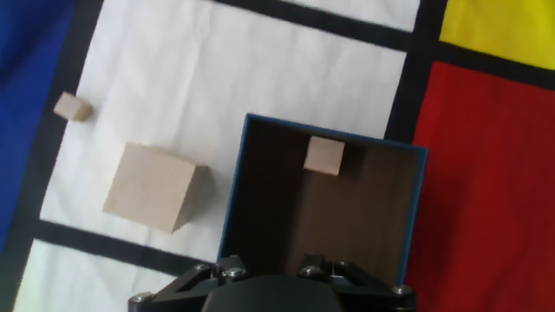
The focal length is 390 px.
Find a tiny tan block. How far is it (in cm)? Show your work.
Position in the image: (73, 106)
Endpoints: (68, 119), (79, 98)
Apparent size = √((79 − 68)² + (119 − 98)²) = 24 px
Real size ≈ 2.2 cm
Depth = focal length × real size / apparent size = 390 × 2.2 / 24 = 35.8 cm
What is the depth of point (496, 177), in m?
0.381
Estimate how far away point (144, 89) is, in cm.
37.4
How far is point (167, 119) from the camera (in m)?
0.374
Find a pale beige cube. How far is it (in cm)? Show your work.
Position in the image: (153, 187)
Endpoints: (146, 225), (171, 154)
Apparent size = √((171 − 146)² + (225 − 154)²) = 75 px
Real size ≈ 5.9 cm
Depth = focal length × real size / apparent size = 390 × 5.9 / 75 = 30.7 cm
